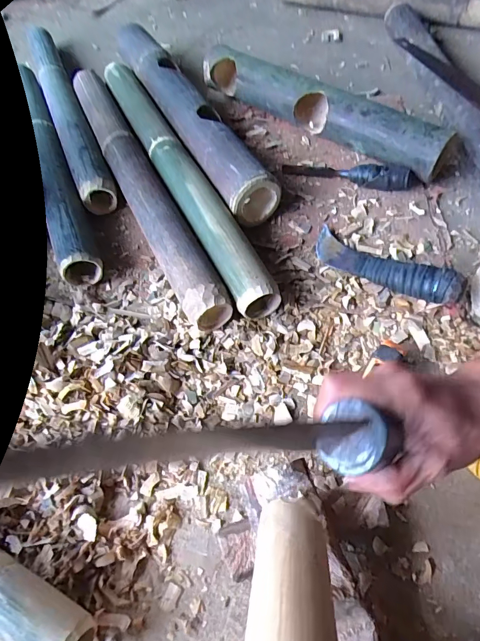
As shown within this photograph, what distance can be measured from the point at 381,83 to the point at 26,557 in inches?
36.37

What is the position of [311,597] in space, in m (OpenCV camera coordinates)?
(0.043, 0.165, 0.237)

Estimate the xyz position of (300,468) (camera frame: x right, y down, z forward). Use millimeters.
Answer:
(55, 135, 363)

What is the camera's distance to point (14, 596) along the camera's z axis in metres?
0.347

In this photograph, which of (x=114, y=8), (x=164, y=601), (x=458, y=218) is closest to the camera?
(x=164, y=601)

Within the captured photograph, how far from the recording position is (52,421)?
18.09 inches

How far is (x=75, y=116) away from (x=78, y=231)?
0.965 feet

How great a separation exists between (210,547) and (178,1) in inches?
50.20

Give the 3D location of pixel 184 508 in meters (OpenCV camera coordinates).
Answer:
(-0.061, 0.206, 0.436)

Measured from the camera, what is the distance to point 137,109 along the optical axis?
738 millimetres

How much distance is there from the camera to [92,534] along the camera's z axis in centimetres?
41.1

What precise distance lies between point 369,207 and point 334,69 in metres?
0.404

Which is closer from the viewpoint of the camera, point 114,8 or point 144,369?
point 144,369

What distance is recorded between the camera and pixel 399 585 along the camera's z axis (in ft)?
1.261

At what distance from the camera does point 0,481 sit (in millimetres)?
424

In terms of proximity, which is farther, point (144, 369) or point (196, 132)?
point (196, 132)

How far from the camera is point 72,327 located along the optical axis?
1.784 ft

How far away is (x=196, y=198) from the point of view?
1.856 feet

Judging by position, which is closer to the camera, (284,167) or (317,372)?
(317,372)

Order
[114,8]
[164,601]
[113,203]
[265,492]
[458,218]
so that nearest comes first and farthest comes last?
1. [265,492]
2. [164,601]
3. [458,218]
4. [113,203]
5. [114,8]

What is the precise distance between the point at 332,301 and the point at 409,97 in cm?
46.9

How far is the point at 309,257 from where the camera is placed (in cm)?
57.7

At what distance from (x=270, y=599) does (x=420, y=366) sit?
34.0 centimetres
